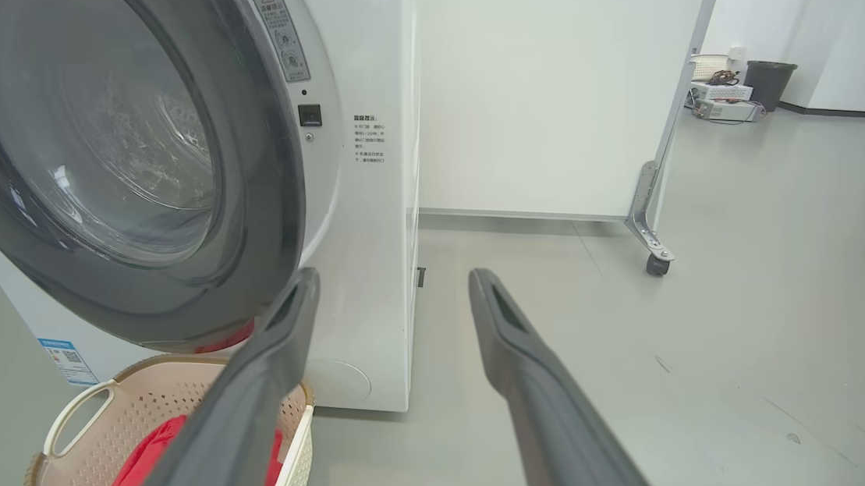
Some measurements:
Q1. Given the dark bin @ x=769, y=74 and the basket @ x=158, y=388, return the one closer to the camera. Reply in plain English.
A1. the basket

Q2. need width of the dark bin @ x=769, y=74
Give it in cm. Reply in plain English.
A2. 26.2 cm or so.

Q3. the depth at the machine @ x=214, y=118? Give it in cm. Reply in plain English.
A3. The camera is 30.5 cm from the machine @ x=214, y=118.

